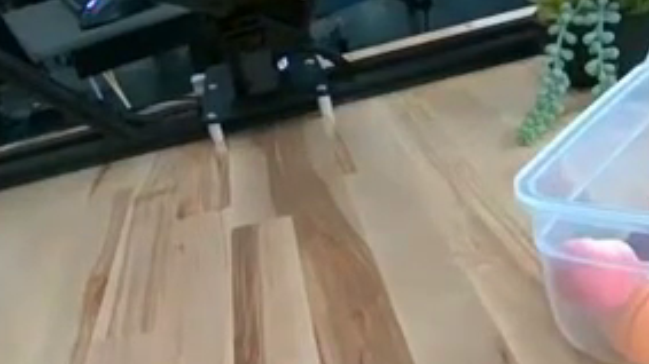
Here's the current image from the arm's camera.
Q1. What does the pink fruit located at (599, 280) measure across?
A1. 33 millimetres

